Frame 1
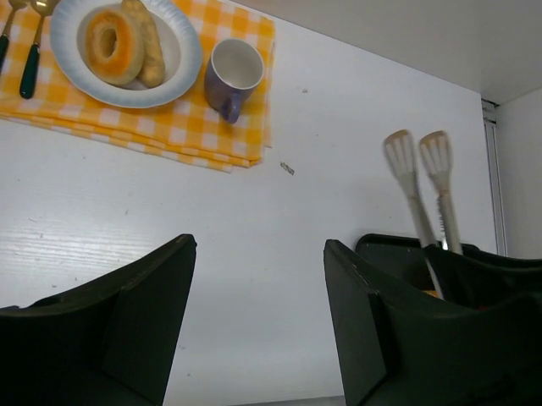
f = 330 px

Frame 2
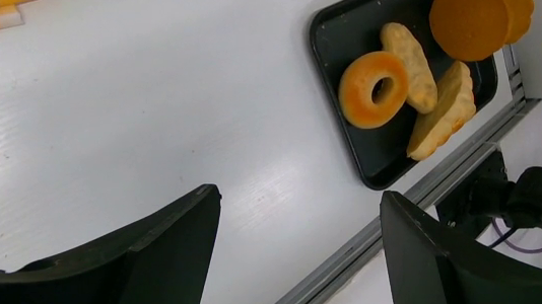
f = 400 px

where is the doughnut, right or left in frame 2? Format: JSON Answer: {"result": "right"}
